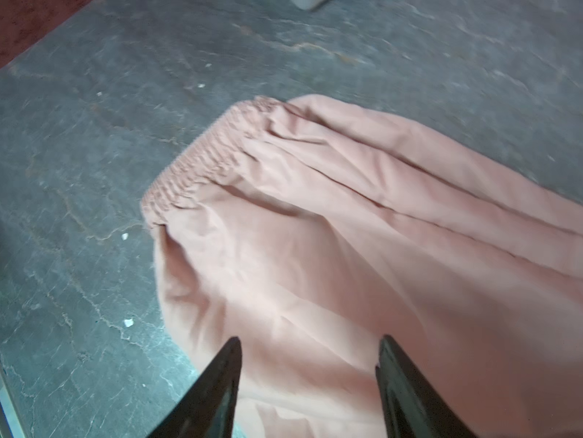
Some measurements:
Is the spot at column 452, row 27 or is the spot at column 235, row 328 the farther one from the camera?
A: the spot at column 452, row 27
B: the spot at column 235, row 328
A
Check whether the distance from the camera to the spot at column 405, row 195 is below 80 millimetres.
A: Yes
B: No
B
From this vantage point, how far off is the spot at column 315, row 42?
A: 468 millimetres
B: 293 millimetres
C: 748 millimetres
D: 1195 millimetres
B
In this picture, how far from the camera is the spot at column 134, row 249?
A: 768 millimetres
B: 261 millimetres
C: 448 millimetres
B
From this vantage point, how far off is the spot at column 130, row 203?
A: 275 millimetres
B: 955 millimetres
C: 513 millimetres
A
Estimate the distance between the camera and the spot at column 90, row 249.
A: 268 millimetres
B: 164 millimetres
C: 100 millimetres
D: 440 millimetres
A
